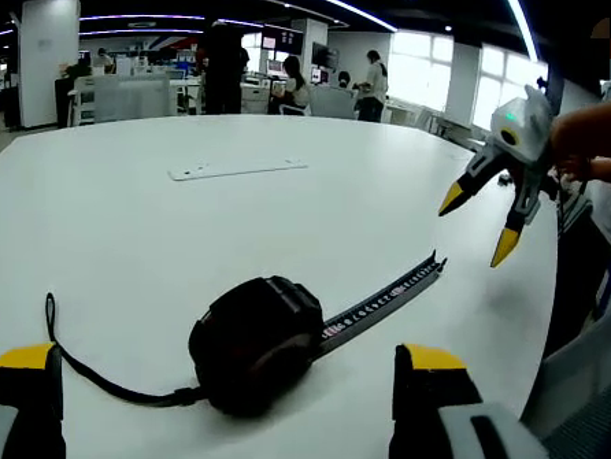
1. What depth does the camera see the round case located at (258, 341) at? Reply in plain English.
From the look of it, the round case located at (258, 341) is 14.0 centimetres from the camera.
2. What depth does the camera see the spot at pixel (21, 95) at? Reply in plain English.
From the look of it, the spot at pixel (21, 95) is 263.3 centimetres from the camera.
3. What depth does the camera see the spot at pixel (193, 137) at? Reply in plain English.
From the look of it, the spot at pixel (193, 137) is 70.2 centimetres from the camera.
